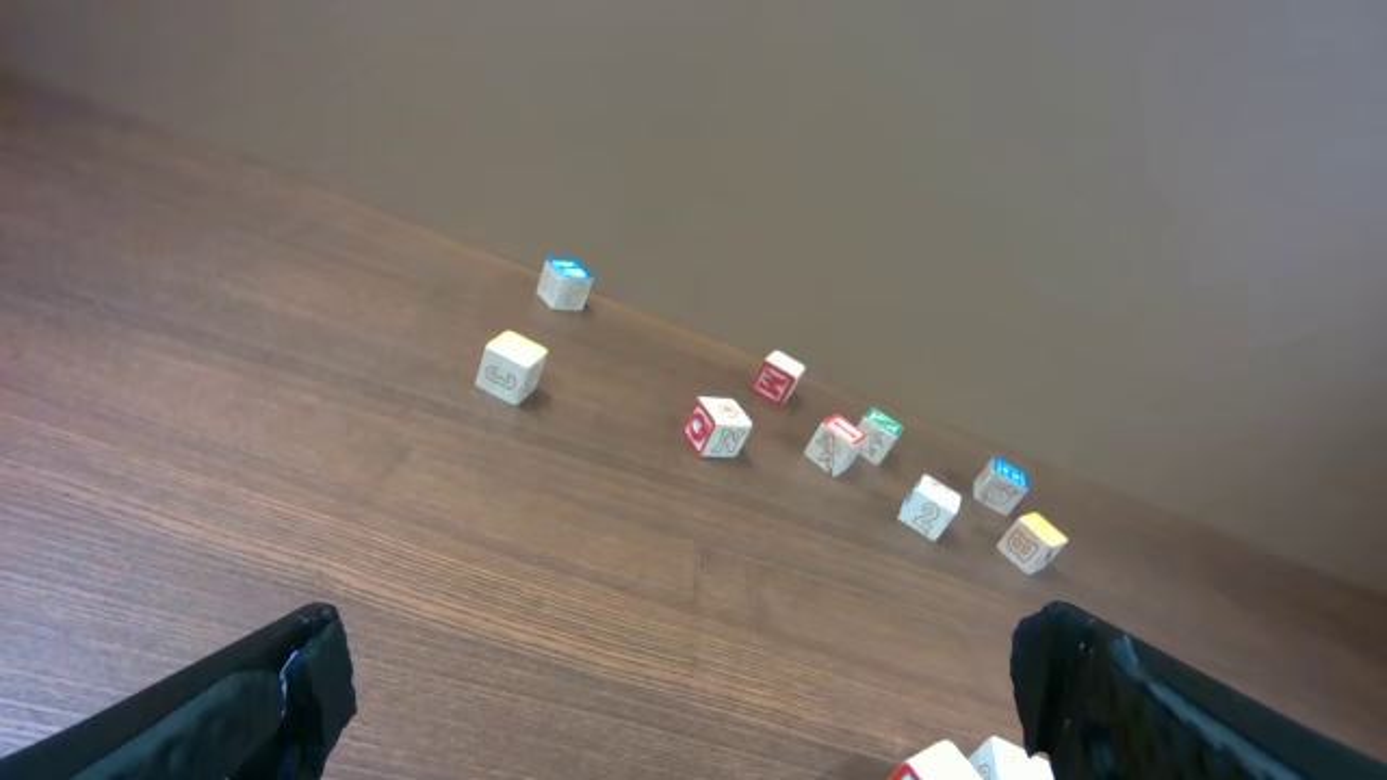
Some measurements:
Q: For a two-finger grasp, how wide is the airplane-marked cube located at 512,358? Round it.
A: 4 centimeters
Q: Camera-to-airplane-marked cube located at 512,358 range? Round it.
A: 42 centimeters
